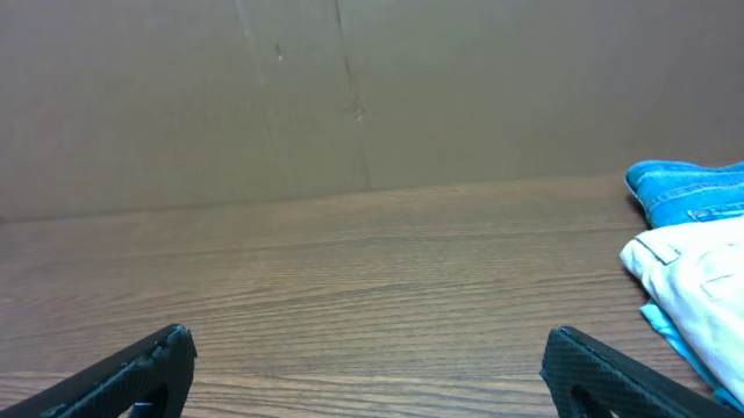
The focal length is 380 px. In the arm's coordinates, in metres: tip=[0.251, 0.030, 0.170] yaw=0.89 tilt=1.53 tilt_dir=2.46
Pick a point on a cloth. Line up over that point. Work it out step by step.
Cloth: pixel (682, 259)
Where the gripper would land: below the picture
Error right in the picture ≈ 0.233 m
Error up in the picture ≈ 0.179 m
Picture right, in the arm's axes = (cos(yaw), sin(yaw)) = (cos(0.89), sin(0.89)) = (0.629, 0.777)
Picture up, in the arm's axes = (-sin(yaw), cos(yaw)) = (-0.777, 0.629)
Move = error right · picture right + error up · picture up = 0.233 · (0.629, 0.777) + 0.179 · (-0.777, 0.629) = (0.007, 0.294) m
Target = tip + move = (0.251, 0.030) + (0.007, 0.294) = (0.258, 0.324) m
Length of the move = √(0.007² + 0.294²) = 0.294 m
Lined up before the move (within 0.02 m)? 0.294 ≥ 0.02, so no
